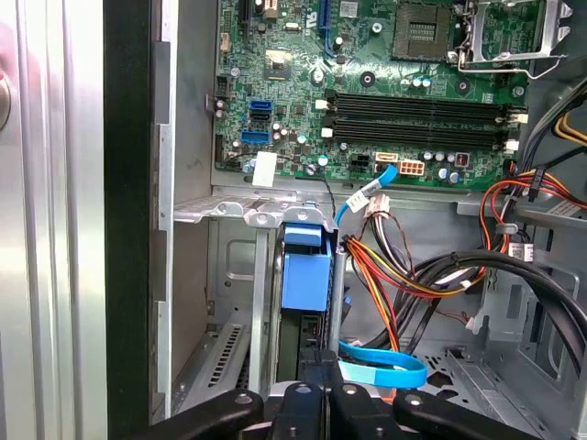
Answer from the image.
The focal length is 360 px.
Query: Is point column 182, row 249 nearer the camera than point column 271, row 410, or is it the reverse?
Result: Point column 271, row 410.
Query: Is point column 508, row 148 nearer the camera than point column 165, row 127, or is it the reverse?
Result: Point column 165, row 127.
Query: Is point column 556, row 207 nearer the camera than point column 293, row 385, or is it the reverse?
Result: Point column 293, row 385.
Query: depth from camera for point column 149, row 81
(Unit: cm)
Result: Roughly 14.3 cm.
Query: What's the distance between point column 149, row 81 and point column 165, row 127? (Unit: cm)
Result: Roughly 1.9 cm.
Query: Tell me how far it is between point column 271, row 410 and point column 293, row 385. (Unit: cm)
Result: Roughly 1.2 cm.
